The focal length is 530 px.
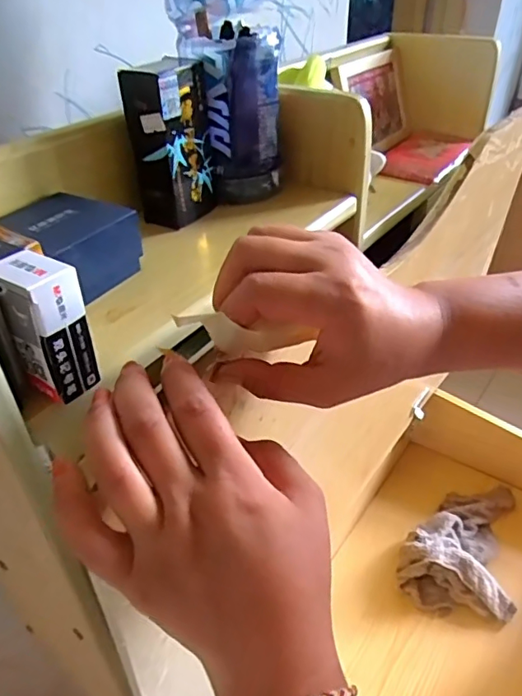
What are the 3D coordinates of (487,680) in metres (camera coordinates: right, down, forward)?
(0.293, 0.432, 0.687)

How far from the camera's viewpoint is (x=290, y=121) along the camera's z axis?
49.2 cm

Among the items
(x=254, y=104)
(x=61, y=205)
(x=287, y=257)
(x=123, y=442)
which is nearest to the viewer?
(x=123, y=442)

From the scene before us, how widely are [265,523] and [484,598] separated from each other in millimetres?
669

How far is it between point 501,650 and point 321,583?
0.646 meters

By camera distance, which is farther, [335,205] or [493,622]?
[493,622]

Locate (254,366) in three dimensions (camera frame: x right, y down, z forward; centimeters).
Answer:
(-0.4, 0.9, 27.0)

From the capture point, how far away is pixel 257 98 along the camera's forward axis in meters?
0.434

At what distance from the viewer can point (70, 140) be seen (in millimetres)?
398

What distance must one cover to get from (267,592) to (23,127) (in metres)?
0.430

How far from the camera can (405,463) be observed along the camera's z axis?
1000mm

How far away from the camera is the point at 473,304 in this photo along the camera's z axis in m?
0.295

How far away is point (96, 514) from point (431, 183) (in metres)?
0.584

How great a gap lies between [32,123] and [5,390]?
0.319 m

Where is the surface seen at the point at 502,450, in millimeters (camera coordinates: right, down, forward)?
(406, 172, 890)

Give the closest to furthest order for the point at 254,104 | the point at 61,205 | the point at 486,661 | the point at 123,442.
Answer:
the point at 123,442
the point at 61,205
the point at 254,104
the point at 486,661

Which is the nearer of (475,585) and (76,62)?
(76,62)

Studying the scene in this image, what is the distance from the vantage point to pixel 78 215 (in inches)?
13.87

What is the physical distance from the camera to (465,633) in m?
0.729

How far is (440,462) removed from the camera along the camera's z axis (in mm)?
989

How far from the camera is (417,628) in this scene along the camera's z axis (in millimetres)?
739

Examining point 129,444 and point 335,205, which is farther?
point 335,205

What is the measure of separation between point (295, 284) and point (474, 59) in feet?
2.222
